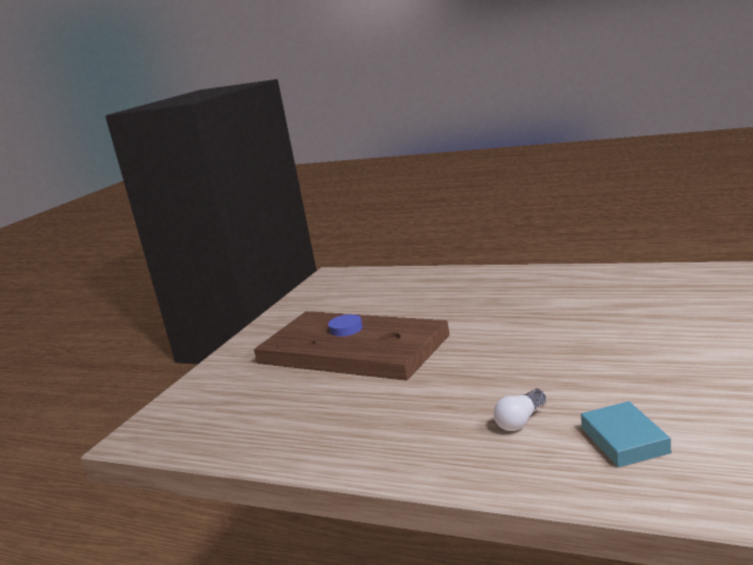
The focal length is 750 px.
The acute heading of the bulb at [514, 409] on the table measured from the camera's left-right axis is 35 degrees.
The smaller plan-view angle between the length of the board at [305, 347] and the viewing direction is 57 degrees.
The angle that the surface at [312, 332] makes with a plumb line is 90 degrees.
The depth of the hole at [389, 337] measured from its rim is 0.2 inches.
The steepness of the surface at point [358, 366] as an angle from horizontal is 90 degrees.
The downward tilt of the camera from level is 20 degrees.
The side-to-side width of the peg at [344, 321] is 1.5 inches.
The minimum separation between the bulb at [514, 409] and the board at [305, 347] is 5.0 inches.
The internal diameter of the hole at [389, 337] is 1.0 inches.
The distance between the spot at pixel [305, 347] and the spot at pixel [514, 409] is 10.9 inches.
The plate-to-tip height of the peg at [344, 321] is 0.4 inches.
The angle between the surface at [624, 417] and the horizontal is 0 degrees.
